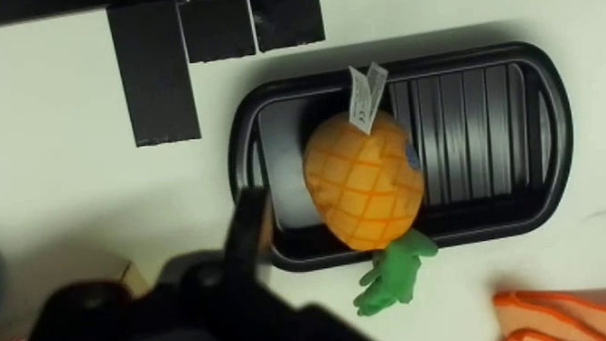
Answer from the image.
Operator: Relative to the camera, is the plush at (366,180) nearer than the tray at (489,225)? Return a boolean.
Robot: true
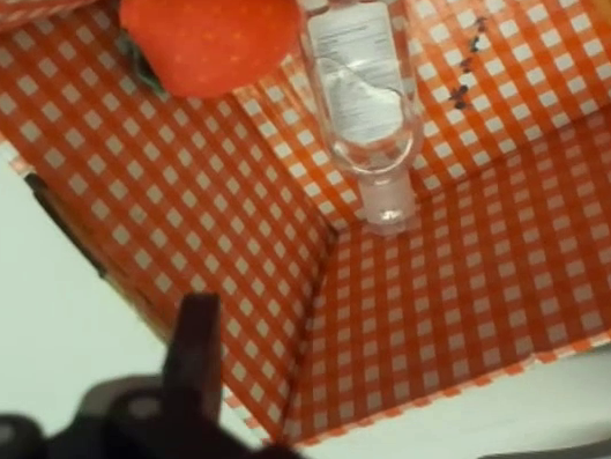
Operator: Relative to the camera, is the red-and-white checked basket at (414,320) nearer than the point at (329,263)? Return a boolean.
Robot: true
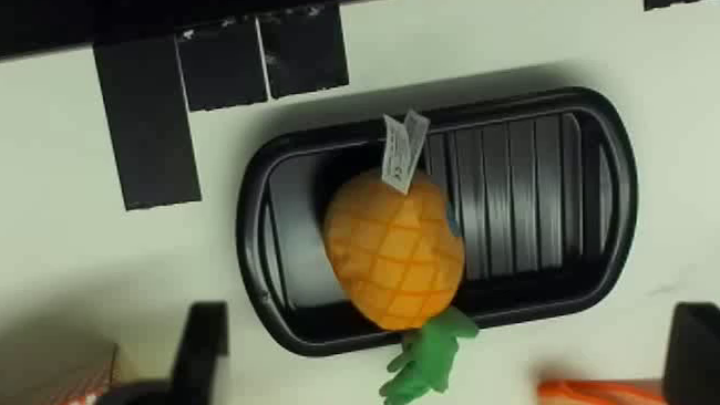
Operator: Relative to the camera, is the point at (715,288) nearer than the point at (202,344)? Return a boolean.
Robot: false
